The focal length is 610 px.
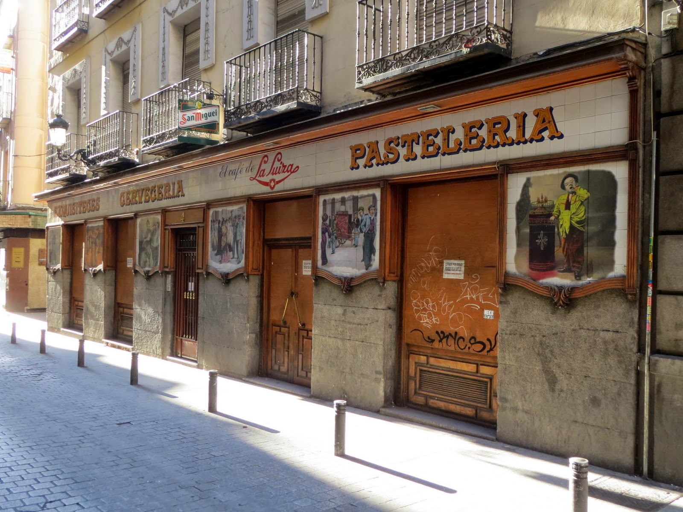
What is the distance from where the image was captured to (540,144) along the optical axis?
6.83 meters

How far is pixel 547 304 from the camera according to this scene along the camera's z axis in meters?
6.70

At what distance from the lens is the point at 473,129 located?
7.56m

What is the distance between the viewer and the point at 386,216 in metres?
8.59

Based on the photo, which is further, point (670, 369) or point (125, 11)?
point (125, 11)

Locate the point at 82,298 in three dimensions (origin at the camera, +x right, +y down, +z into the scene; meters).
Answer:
(-7.80, 1.29, 18.53)

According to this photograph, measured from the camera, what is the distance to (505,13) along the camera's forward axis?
721 centimetres

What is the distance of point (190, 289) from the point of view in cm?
1338

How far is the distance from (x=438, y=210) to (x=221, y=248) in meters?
5.14

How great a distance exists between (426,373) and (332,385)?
5.39 ft

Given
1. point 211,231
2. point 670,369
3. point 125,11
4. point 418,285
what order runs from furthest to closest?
point 125,11, point 211,231, point 418,285, point 670,369

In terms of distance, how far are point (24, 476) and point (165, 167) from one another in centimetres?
832

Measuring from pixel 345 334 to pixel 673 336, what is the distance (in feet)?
15.0

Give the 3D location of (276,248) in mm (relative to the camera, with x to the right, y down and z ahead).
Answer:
(-1185, -136, 11195)

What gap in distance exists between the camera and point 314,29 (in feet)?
32.8

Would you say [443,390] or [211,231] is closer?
[443,390]

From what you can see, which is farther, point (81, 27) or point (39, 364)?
point (81, 27)

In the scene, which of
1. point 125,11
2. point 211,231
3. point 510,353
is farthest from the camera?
point 125,11

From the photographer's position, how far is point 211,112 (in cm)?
1145

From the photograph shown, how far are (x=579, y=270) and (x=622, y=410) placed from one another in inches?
56.9

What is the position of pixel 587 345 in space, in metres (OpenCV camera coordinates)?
(2.53, 0.93, 6.33)

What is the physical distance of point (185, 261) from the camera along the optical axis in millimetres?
13562

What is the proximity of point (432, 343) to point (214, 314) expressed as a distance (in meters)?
5.31
